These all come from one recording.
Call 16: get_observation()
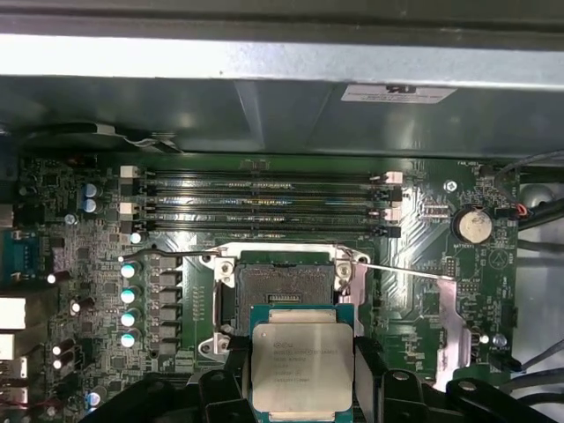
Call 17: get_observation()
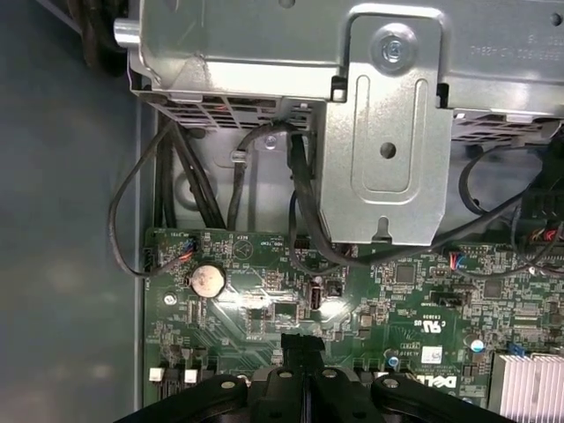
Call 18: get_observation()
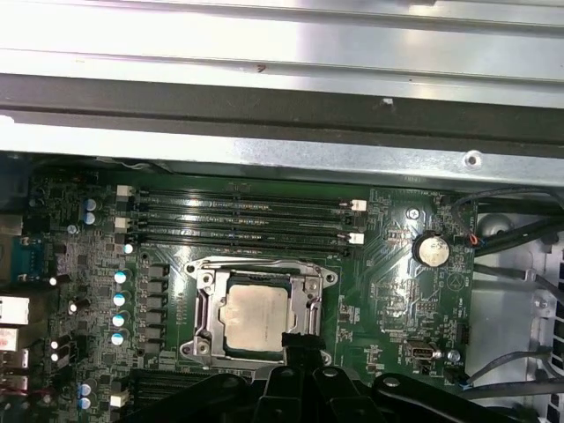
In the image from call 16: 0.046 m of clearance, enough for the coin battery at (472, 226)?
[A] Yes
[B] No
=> A
